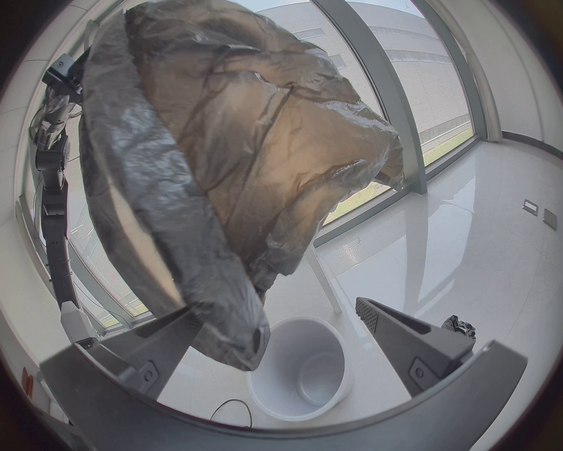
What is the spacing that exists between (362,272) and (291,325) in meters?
0.436

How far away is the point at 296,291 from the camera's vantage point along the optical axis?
27.73 inches

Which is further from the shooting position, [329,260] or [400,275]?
[329,260]

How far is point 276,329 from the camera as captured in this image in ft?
1.069

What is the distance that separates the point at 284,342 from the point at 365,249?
58.2 cm

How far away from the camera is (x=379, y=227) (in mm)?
771

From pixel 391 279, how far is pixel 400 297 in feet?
0.281

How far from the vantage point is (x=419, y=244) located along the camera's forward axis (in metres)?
0.534

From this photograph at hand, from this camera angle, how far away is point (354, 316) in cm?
46.7

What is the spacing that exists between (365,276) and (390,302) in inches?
6.37

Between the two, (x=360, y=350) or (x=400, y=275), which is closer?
(x=360, y=350)

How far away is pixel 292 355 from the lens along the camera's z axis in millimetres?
367

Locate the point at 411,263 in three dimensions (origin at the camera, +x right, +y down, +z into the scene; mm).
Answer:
(541, 154, 497)

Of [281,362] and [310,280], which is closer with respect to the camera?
[281,362]

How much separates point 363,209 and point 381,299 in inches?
22.60

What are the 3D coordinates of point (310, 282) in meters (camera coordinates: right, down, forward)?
(0.146, 0.276, 0.708)

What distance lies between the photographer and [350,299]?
533 mm

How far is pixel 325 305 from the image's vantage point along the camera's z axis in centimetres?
56.7

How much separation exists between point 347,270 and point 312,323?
42.2cm

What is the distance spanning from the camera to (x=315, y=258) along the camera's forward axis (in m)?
0.402

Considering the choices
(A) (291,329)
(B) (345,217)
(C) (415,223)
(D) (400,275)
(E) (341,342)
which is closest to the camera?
(E) (341,342)

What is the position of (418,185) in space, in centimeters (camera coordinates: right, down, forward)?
(88.9, -26.1, 75.0)

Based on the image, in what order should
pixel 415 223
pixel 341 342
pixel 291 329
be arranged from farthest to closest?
pixel 415 223
pixel 291 329
pixel 341 342
